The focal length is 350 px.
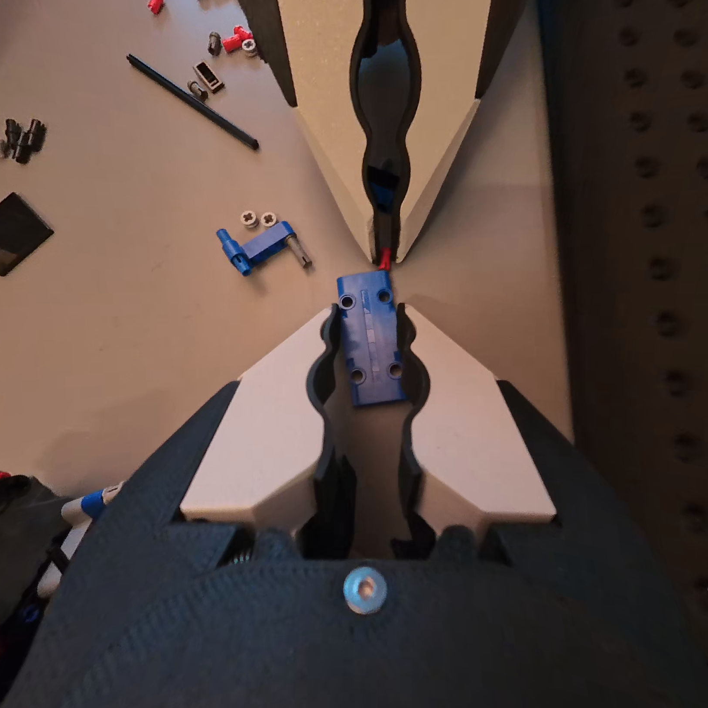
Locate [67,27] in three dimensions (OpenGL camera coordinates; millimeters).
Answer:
(-162, 187, -203)

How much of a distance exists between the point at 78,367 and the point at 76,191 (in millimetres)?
91

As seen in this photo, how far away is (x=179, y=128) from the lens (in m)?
0.182

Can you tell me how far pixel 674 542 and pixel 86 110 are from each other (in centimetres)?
32.0

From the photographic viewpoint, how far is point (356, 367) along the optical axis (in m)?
0.143

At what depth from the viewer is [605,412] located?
0.124 metres

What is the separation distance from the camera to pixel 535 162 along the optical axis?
158 mm

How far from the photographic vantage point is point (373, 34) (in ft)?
0.398

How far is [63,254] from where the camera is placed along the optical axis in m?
0.175

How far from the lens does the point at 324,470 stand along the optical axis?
71 mm

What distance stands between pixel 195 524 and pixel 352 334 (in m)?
0.095

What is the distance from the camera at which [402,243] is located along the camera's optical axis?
143 millimetres

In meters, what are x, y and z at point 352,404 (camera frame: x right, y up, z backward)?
(0.000, -0.020, -0.140)

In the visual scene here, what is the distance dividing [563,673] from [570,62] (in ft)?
0.704

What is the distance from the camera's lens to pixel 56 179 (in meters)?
0.183

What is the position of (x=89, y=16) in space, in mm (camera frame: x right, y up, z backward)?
(-150, 194, -203)

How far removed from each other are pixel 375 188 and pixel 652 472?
0.153 meters
